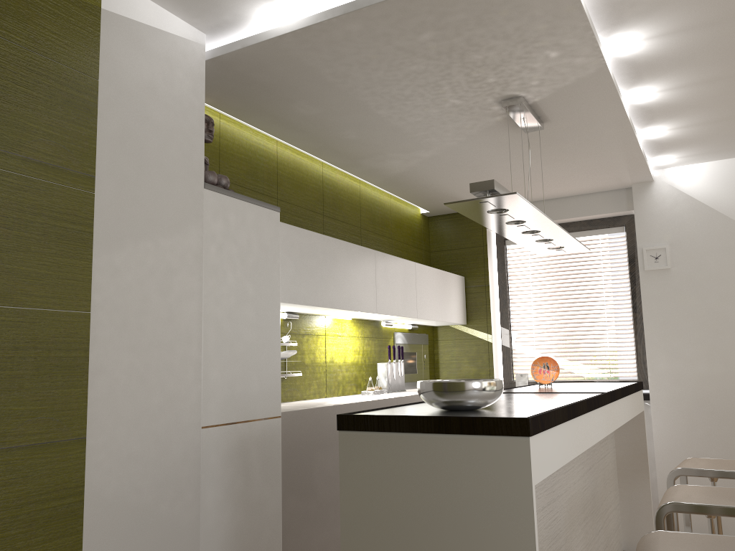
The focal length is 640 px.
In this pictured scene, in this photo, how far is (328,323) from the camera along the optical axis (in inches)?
170

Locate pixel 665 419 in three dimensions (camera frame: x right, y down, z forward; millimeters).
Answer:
(2231, 1079, 4774)

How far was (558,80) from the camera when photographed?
315 cm

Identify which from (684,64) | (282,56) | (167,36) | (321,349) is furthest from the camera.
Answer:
(321,349)

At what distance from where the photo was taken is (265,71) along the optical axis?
2.97 m

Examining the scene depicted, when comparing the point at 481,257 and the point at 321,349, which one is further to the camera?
the point at 481,257

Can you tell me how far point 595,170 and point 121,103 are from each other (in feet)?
11.4

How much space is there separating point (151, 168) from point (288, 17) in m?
0.86

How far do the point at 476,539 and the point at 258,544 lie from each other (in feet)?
4.19

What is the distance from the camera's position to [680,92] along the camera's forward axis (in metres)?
3.54

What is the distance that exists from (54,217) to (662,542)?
7.11 ft

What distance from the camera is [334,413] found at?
3.44 m

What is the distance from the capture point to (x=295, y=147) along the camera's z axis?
4137 millimetres

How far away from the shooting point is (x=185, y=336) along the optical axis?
8.30 feet

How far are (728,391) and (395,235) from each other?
108 inches

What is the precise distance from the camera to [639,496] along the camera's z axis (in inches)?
170

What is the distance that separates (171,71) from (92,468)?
155 centimetres

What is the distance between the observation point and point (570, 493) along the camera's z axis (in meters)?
3.13

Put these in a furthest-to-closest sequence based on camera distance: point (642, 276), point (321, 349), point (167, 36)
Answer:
point (642, 276), point (321, 349), point (167, 36)

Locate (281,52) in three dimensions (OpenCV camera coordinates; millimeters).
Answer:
(-380, -979, 2795)

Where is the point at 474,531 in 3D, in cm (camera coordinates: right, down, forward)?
(32, 77, 190)

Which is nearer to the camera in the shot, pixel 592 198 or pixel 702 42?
pixel 702 42

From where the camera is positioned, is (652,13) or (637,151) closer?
(652,13)
